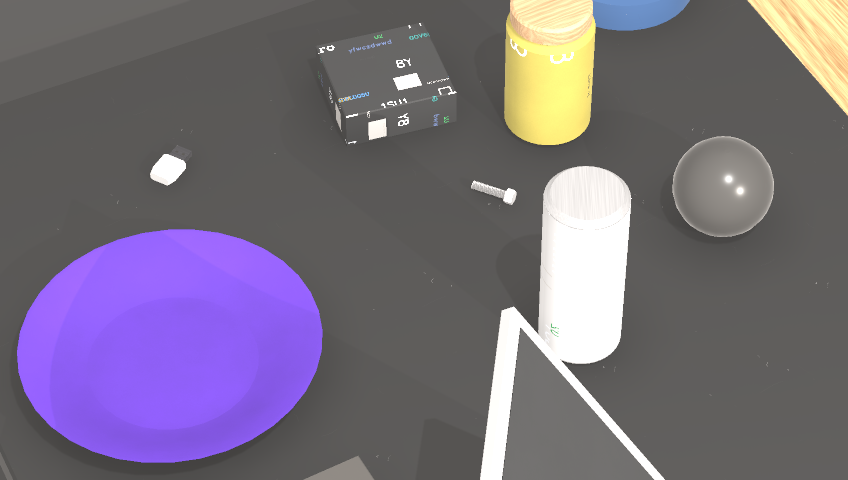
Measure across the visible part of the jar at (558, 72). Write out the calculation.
Physical size: about 5.9 cm
Opposite edges: (505, 71), (592, 73)
Size in the image = sqrt((592 - 505)^2 + (73 - 71)^2) = 87 px
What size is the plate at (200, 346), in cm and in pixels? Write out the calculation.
Physical size: about 19.1 cm
Opposite edges: (18, 346), (321, 346)
Size in the image = 321 - 18 = 303 px
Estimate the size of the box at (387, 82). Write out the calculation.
Physical size: about 8.4 cm
Opposite edges: (327, 97), (445, 69)
Size in the image = sqrt((445 - 327)^2 + (97 - 69)^2) = 121 px
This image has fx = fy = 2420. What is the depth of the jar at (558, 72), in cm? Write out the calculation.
Distance = focal length * physical size / size in the image = 2420 * 5.9 / 87 = 164.1 cm
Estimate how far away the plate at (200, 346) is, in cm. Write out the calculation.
Distance = focal length * physical size / size in the image = 2420 * 19.1 / 303 = 152.5 cm
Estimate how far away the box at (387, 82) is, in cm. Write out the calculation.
Distance = focal length * physical size / size in the image = 2420 * 8.4 / 121 = 168.0 cm
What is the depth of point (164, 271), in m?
1.584
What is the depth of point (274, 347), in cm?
154.3
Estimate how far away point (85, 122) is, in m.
1.695
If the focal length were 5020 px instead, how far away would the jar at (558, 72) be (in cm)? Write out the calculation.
Distance = focal length * physical size / size in the image = 5020 * 5.9 / 87 = 340.4 cm
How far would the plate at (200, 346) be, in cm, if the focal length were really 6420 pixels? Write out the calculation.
Distance = focal length * physical size / size in the image = 6420 * 19.1 / 303 = 404.7 cm
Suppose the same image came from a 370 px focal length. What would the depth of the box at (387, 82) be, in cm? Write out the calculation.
Distance = focal length * physical size / size in the image = 370 * 8.4 / 121 = 25.7 cm
